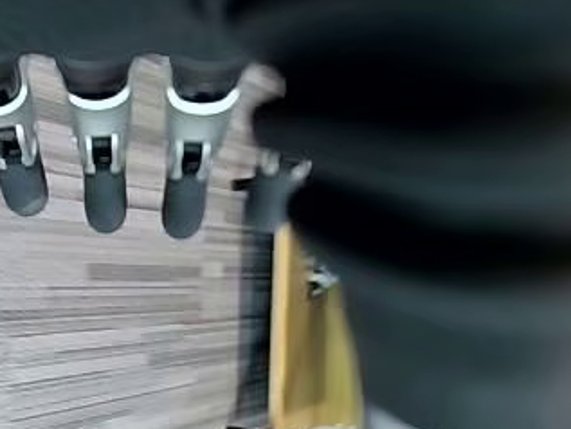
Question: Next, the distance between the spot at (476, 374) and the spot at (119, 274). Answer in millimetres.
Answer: Close to 834 mm.

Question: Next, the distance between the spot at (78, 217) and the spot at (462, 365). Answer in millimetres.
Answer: Close to 789 mm.

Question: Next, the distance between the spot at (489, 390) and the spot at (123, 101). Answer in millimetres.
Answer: Close to 100 mm.

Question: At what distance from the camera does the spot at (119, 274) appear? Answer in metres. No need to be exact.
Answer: 0.85 m or so.

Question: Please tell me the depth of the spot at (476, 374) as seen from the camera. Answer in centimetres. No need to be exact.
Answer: About 7 cm.

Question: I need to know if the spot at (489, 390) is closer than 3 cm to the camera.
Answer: no

